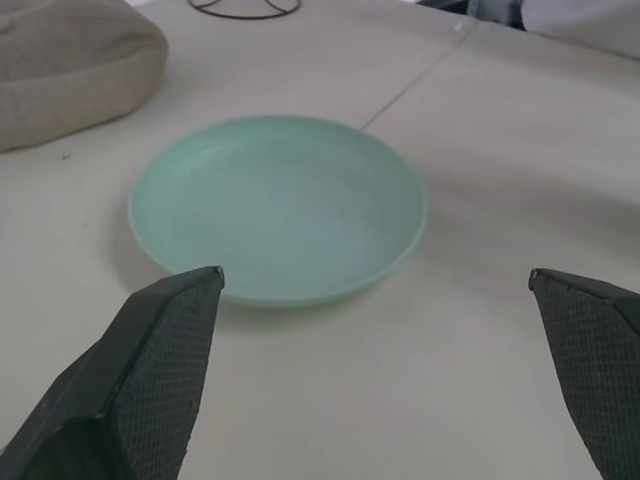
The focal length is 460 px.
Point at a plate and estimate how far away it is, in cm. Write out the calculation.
Pixel: (277, 206)
Edges: (127, 211), (426, 211)
Size in pixels = 426 - 127 = 299 px
Real size ≈ 20.6 cm
Distance = focal length * real size / size in pixels = 460 * 20.6 / 299 = 31.7 cm
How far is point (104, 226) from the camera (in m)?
0.33
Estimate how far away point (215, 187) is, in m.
0.36
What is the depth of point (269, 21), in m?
0.65
